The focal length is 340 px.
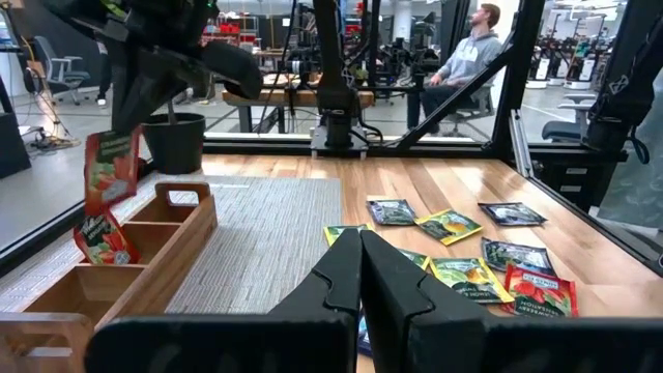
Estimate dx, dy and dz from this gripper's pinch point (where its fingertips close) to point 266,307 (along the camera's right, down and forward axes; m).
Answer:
(-0.075, 0.095, 0.212)

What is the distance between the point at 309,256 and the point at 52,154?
13.525 feet

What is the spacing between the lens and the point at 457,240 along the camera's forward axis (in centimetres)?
43.8

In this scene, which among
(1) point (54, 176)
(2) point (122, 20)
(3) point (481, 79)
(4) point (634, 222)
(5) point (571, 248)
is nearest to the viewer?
(2) point (122, 20)

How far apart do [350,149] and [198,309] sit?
492mm

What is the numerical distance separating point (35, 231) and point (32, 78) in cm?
495.2

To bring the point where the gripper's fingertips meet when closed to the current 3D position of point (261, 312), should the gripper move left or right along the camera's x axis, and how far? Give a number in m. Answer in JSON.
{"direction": "left", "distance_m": 0.078}

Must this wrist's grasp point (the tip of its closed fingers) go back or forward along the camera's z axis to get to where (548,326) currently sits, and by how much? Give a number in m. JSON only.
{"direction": "back", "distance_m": 0.074}

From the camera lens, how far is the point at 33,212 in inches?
89.00

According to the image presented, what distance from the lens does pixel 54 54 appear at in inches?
165.11

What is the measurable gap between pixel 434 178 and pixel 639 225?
87.37 inches

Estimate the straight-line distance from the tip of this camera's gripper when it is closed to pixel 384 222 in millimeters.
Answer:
377

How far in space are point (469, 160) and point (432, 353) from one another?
0.76 metres

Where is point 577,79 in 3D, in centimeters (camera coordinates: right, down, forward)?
(289.2, -130.3, 393.9)

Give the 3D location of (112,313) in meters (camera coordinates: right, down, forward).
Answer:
(-0.164, 0.092, 0.246)

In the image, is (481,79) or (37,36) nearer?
(481,79)

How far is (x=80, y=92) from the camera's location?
4721mm

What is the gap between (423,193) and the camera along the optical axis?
57.8 centimetres

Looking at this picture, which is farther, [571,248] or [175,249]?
[571,248]

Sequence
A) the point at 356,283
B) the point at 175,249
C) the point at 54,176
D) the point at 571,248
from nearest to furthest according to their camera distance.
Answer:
the point at 356,283 < the point at 175,249 < the point at 571,248 < the point at 54,176

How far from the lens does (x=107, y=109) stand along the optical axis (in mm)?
4675

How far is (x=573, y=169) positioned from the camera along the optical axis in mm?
754

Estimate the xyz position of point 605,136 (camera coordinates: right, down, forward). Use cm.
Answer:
(60.7, -11.8, 74.2)

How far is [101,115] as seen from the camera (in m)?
4.55

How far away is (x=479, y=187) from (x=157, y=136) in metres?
0.58

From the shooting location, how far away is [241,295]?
337 millimetres

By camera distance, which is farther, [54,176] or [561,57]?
[561,57]
